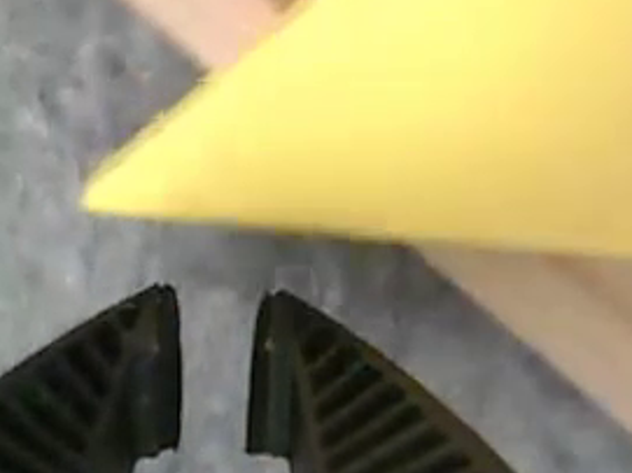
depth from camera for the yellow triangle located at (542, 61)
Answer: 110 mm.
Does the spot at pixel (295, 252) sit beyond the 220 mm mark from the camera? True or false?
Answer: False.
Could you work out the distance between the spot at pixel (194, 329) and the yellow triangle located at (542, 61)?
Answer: 57 mm.
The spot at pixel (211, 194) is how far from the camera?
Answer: 112 mm.
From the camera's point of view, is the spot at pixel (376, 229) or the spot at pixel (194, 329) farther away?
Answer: The spot at pixel (194, 329).
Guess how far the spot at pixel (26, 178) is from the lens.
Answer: 128 mm.
